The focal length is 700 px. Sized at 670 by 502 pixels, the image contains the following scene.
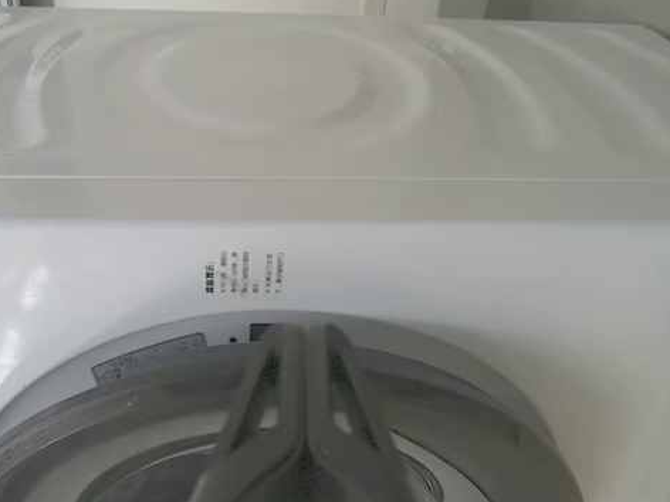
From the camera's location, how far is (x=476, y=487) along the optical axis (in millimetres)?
466

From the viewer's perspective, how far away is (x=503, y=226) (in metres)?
0.43

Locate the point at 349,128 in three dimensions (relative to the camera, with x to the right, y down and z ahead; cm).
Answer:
(0.9, -9.1, 52.2)

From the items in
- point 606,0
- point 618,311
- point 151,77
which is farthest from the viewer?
point 606,0

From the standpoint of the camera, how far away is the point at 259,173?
0.46m

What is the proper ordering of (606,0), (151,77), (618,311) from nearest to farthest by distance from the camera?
(618,311) < (151,77) < (606,0)

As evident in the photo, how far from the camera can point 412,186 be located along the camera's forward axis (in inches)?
17.83

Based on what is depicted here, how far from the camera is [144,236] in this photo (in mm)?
399

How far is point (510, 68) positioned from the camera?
2.125 feet

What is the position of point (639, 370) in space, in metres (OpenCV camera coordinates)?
(0.206, 0.082, 0.485)

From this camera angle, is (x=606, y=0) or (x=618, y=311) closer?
(x=618, y=311)

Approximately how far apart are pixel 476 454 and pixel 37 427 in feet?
0.89

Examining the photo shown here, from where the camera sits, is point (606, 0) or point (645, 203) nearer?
point (645, 203)

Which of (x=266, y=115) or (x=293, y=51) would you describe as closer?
(x=266, y=115)

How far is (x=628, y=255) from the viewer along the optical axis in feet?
1.45

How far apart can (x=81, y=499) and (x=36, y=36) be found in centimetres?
43.7

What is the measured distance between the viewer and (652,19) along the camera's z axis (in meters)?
0.85

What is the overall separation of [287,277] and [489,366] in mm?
151

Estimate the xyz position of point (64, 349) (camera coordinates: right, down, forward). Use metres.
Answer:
(-0.170, 0.062, 0.422)

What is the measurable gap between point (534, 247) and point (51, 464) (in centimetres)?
32.2

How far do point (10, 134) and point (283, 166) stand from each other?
0.644ft

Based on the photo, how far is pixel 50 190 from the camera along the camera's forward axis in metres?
0.42

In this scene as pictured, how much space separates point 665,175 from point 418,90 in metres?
0.20
